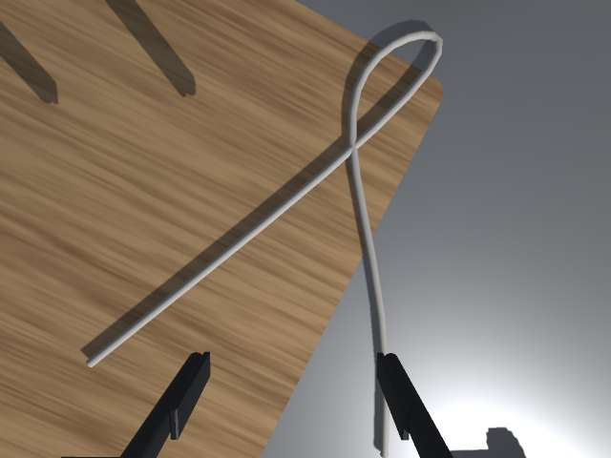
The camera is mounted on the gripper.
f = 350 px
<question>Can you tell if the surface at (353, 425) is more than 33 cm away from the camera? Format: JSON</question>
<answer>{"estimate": false}</answer>
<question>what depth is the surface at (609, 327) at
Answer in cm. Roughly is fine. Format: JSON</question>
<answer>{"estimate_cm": 22}</answer>
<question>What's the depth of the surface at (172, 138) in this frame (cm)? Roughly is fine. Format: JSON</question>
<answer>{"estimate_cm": 20}</answer>
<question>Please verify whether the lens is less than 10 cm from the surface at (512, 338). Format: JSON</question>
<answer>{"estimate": false}</answer>
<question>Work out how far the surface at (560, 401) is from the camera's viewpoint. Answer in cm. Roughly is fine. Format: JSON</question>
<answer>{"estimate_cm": 22}</answer>
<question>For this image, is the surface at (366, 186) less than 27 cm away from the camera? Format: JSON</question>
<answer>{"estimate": true}</answer>
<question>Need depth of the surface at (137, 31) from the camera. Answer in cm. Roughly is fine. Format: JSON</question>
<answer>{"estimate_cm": 19}</answer>
